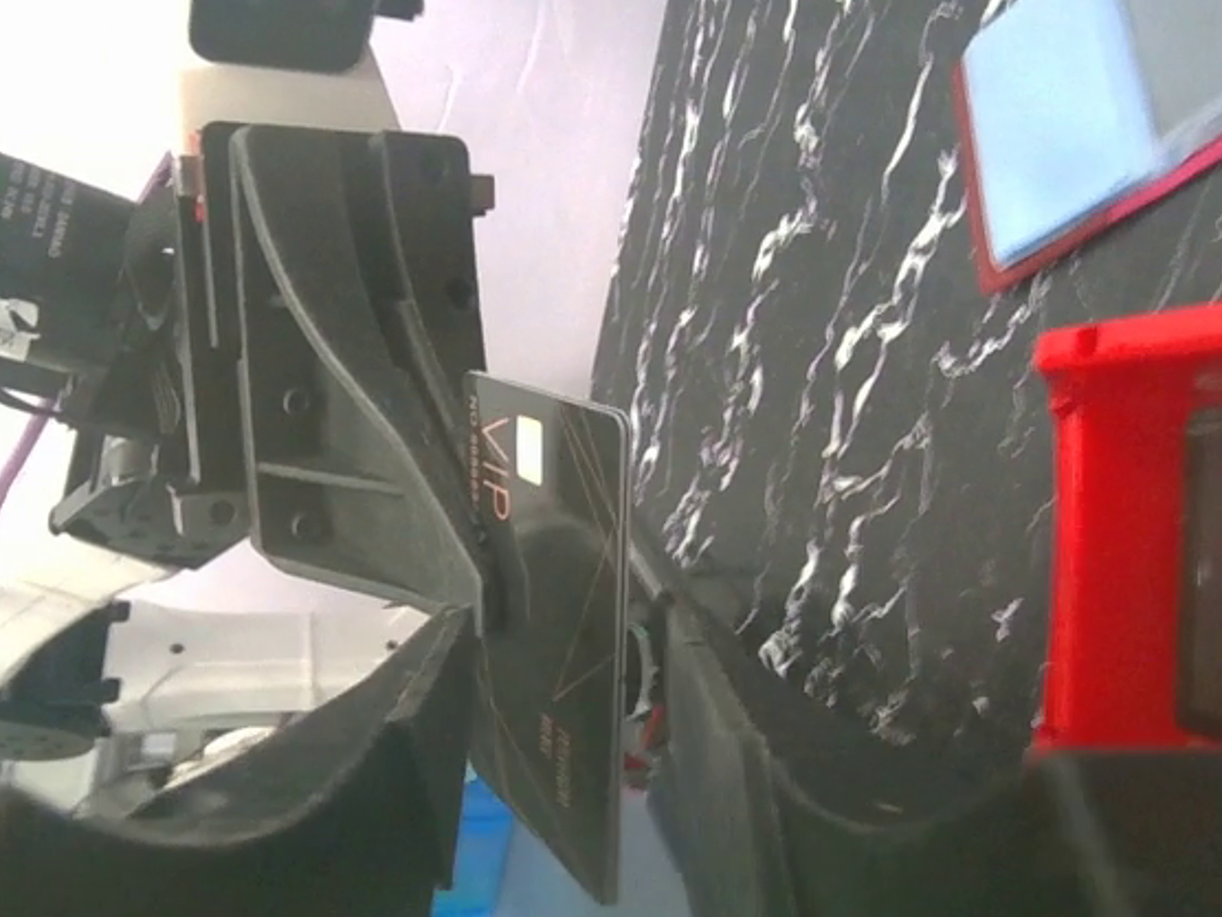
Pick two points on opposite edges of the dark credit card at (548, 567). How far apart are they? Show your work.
Real size ≈ 8.2 cm
Opposite edges: (548, 394), (548, 845)
Size in the image = 845 − 394 = 451 px
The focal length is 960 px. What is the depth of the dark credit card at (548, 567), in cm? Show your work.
Distance from the camera = focal length × real size / size in the image = 960 × 8.2 / 451 = 17.5 cm
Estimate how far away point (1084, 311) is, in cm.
32.3
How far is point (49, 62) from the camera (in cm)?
66.0
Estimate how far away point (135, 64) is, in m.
0.674
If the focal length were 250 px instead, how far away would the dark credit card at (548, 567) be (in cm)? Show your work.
Distance from the camera = focal length × real size / size in the image = 250 × 8.2 / 451 = 4.5 cm
